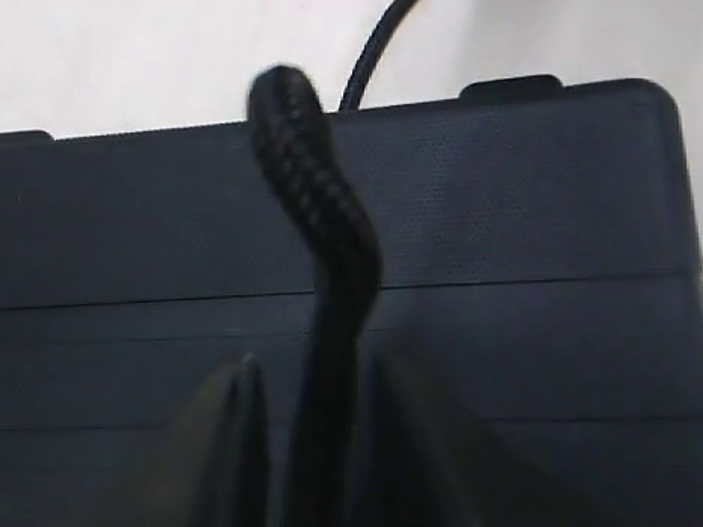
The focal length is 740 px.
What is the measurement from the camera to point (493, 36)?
300mm

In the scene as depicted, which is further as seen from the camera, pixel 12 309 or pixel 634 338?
pixel 12 309

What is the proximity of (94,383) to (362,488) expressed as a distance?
0.090 metres

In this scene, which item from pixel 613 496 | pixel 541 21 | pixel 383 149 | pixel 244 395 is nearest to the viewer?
pixel 244 395

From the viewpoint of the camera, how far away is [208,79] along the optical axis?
317mm

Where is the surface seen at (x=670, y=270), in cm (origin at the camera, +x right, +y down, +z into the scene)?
(9.0, 0.2, 21.6)

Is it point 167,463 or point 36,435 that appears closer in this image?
point 167,463

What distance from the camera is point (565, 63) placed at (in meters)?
0.293

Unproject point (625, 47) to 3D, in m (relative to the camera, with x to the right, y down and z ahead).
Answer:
(0.105, -0.083, 0.291)

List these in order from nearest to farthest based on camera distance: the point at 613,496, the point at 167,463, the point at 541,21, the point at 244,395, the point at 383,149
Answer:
the point at 167,463 < the point at 244,395 < the point at 613,496 < the point at 383,149 < the point at 541,21

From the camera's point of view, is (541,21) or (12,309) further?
(541,21)

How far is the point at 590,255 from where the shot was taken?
8.64 inches

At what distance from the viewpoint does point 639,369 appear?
8.30 inches

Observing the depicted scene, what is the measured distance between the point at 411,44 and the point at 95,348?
0.173 m

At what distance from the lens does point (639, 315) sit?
0.702 feet

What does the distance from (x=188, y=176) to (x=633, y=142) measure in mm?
139

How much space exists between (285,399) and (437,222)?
0.071m

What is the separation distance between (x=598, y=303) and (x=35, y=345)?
0.574ft

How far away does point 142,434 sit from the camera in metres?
0.226

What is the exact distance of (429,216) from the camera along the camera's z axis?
22.9cm

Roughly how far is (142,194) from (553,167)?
0.133 meters

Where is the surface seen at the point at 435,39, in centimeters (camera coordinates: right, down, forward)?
(3.4, -9.1, 30.4)

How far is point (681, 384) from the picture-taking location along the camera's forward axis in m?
0.209
